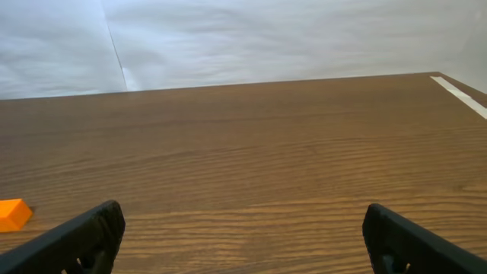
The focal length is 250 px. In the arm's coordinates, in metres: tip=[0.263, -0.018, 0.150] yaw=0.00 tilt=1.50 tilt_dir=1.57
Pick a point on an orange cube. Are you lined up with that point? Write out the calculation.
Orange cube: pixel (12, 215)
Going straight down, the gripper lands: below the picture
Gap right in the picture ≈ -0.270 m
Gap up in the picture ≈ 0.120 m
Picture right, in the arm's axes = (cos(yaw), sin(yaw)) = (cos(0.00), sin(0.00)) = (1.000, 0.000)
Picture up, in the arm's axes = (-sin(yaw), cos(yaw)) = (0.000, 1.000)
Move = gap right * picture right + gap up * picture up = -0.270 * (1.000, 0.000) + 0.120 * (0.000, 1.000) = (-0.270, 0.120) m
Target = tip + move = (0.263, -0.018) + (-0.270, 0.120) = (-0.007, 0.102) m
Length of the move = sqrt((-0.270)^2 + 0.120^2) = 0.295 m
Lined up (within 0.02 m)? 0.295 >= 0.02, so no
